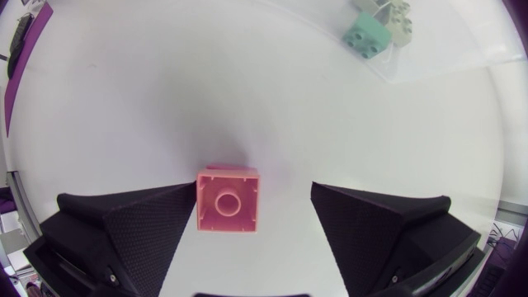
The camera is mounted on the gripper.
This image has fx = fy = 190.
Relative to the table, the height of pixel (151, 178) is 0.0 in.
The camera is 5.3 in above the table.
